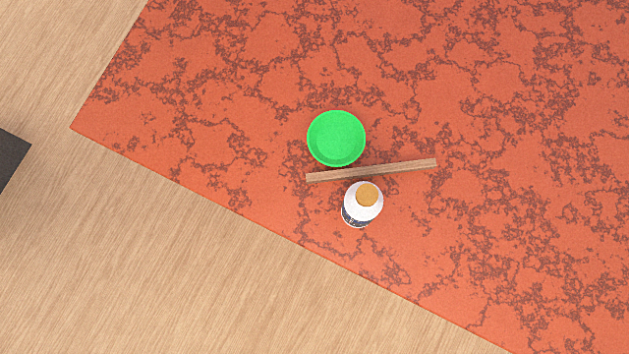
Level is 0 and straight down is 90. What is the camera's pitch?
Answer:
78 deg
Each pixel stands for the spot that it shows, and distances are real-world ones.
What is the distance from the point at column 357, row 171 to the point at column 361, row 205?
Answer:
15 cm
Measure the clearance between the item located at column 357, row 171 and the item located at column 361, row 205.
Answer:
3 cm
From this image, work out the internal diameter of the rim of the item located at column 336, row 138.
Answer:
9 cm
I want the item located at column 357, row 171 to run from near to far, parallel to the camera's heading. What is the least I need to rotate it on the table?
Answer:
86 deg
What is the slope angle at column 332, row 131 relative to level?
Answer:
0 deg
